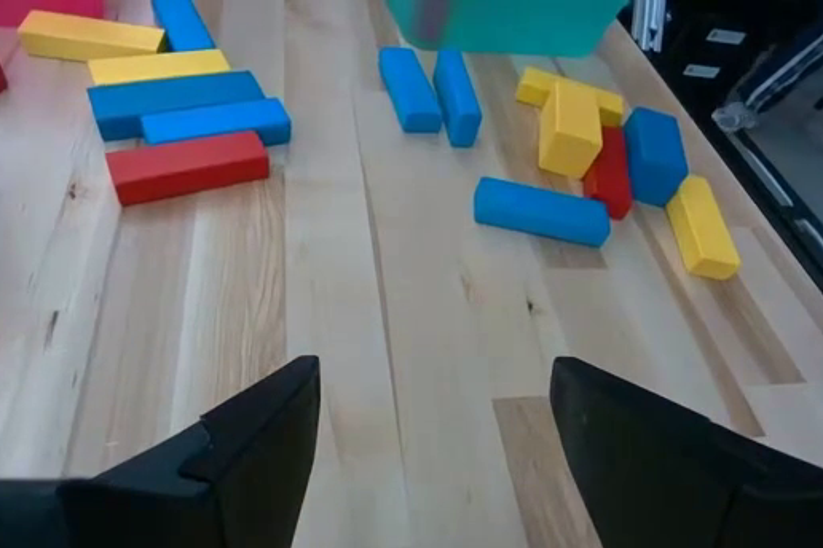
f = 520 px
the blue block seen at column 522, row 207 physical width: 3 cm
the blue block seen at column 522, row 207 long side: 8 cm
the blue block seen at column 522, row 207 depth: 28 cm
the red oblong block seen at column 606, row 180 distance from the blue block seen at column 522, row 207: 7 cm
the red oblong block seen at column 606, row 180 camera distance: 31 cm
